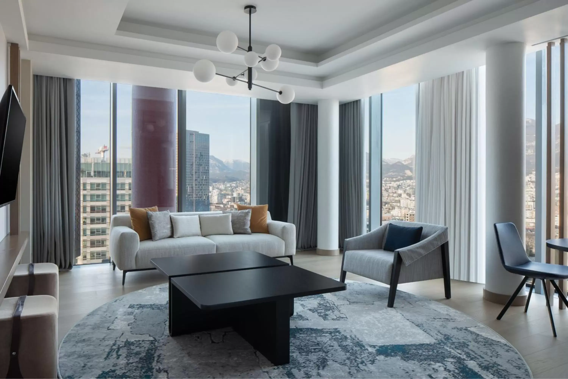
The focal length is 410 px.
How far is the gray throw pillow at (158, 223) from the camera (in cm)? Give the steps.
Edge pixels: (158, 211), (162, 239)
Real size ≈ 33.9 cm
Size in pixels = √((162 - 158)² + (239 - 211)²) = 28 px
Distance = focal length × real size / size in pixels = 410 × 33.9 / 28 = 496.4 cm
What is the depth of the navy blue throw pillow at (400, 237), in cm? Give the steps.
Edge pixels: (385, 237), (421, 237)
Real size ≈ 36.3 cm
Size in pixels = 421 - 385 = 36 px
Distance = focal length × real size / size in pixels = 410 × 36.3 / 36 = 413.4 cm
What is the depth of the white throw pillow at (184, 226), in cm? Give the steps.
Edge pixels: (172, 225), (200, 225)
Real size ≈ 35.1 cm
Size in pixels = 200 - 172 = 28 px
Distance = focal length × real size / size in pixels = 410 × 35.1 / 28 = 514.0 cm
